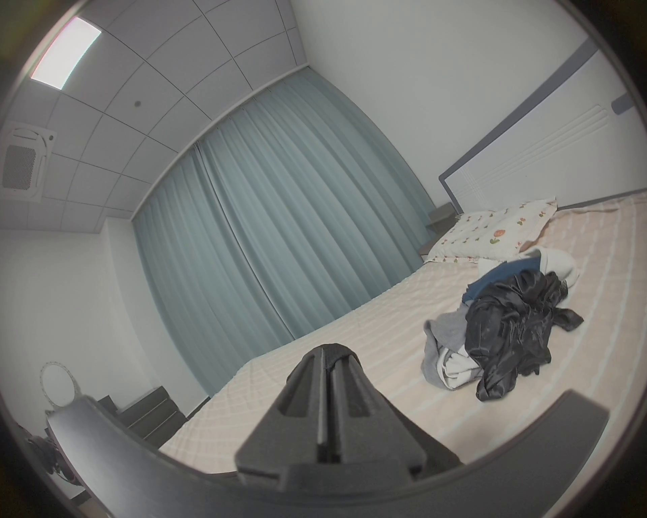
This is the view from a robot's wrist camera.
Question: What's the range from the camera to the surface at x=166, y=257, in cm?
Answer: About 171.8 cm.

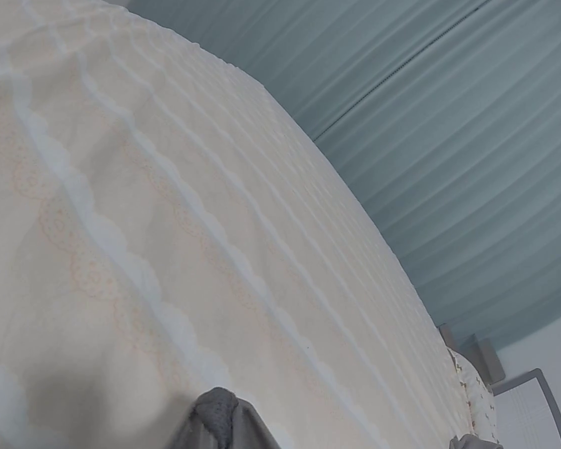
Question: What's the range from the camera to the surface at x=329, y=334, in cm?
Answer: About 22.0 cm.

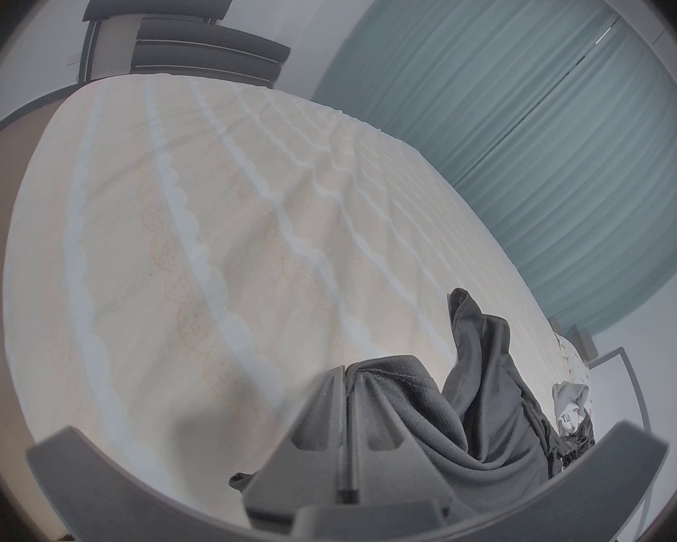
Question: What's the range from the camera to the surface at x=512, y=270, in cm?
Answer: About 78.5 cm.

